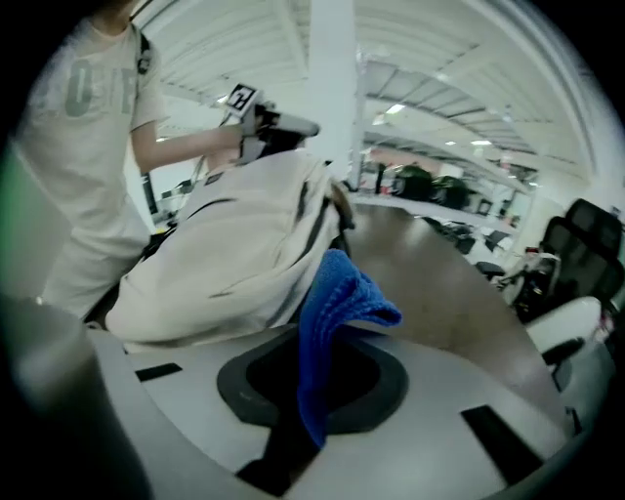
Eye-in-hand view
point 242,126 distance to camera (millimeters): 198
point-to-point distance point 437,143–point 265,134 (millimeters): 962
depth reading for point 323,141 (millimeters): 607
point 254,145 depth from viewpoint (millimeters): 234
